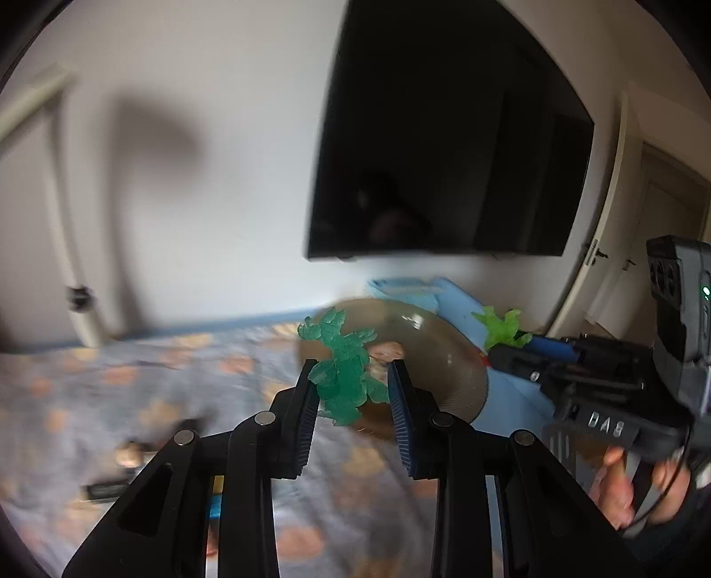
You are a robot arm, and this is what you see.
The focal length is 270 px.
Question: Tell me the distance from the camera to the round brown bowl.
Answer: 39.6 cm.

